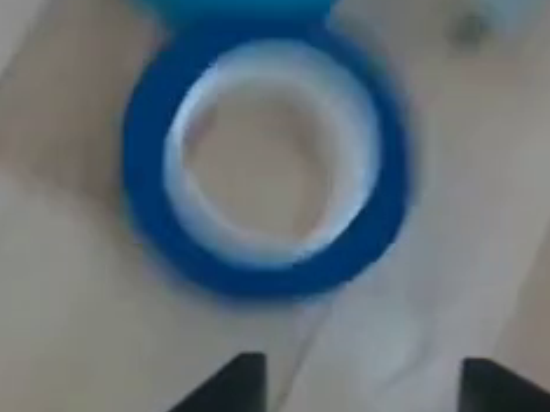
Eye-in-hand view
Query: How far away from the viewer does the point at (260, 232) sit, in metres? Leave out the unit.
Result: 0.181
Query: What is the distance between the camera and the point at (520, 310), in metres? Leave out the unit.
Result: 0.190
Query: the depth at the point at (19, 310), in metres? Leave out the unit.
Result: 0.169
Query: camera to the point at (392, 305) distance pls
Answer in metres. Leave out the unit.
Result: 0.184
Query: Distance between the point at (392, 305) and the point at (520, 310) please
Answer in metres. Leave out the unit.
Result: 0.034
